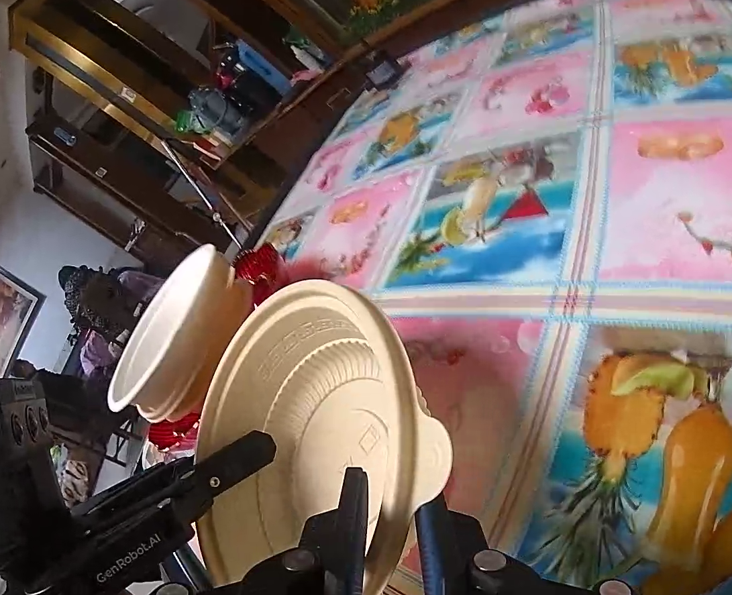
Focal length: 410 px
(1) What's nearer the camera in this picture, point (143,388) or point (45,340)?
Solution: point (143,388)
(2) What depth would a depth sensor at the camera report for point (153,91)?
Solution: about 189cm
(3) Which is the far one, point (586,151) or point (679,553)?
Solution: point (586,151)
